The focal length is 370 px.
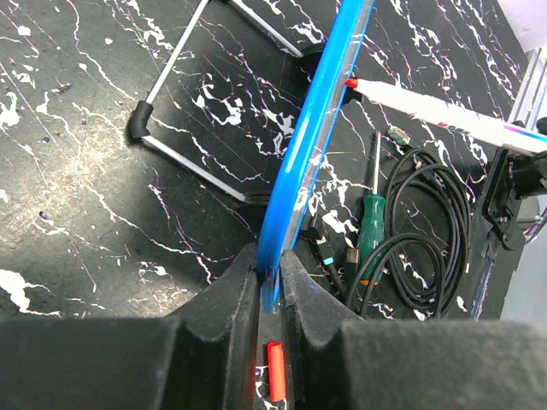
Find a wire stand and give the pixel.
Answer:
[139,120]

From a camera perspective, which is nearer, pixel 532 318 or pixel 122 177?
pixel 122 177

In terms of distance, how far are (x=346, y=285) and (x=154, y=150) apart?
0.21 m

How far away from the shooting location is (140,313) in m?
0.24

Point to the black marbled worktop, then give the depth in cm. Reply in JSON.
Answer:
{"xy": [20, 171], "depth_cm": 21.6}

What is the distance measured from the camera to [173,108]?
0.27 m

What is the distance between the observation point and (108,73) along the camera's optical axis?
0.25 meters

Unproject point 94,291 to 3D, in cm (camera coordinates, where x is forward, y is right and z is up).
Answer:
(23.0, -11.2, -5.4)

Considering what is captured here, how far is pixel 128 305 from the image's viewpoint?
0.24m

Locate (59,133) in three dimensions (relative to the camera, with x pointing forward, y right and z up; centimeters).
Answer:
(23.0, -13.4, 4.5)

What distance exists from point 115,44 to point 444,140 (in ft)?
1.28

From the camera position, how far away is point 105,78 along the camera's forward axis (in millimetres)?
249

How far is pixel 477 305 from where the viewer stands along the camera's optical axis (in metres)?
0.47

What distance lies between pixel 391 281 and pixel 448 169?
159 mm

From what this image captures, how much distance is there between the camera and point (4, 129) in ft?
0.70

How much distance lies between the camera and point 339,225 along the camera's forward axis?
1.150ft

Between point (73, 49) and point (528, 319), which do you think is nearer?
point (73, 49)

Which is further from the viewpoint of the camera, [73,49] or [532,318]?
[532,318]

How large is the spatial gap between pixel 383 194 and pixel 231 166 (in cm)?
17.4
